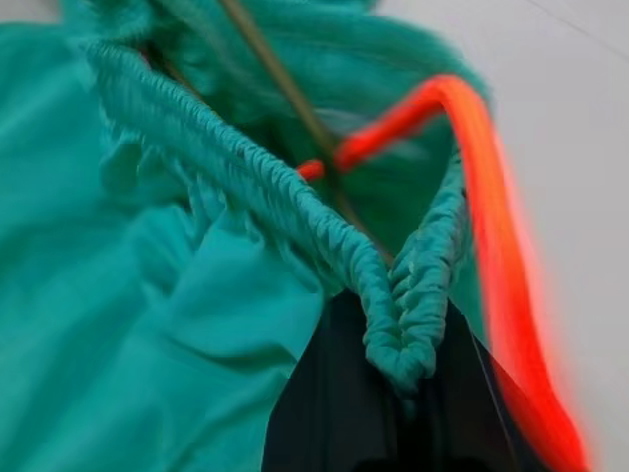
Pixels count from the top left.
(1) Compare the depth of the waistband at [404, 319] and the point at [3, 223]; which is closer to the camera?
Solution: the waistband at [404, 319]
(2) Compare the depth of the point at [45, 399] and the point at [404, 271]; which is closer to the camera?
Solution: the point at [404, 271]
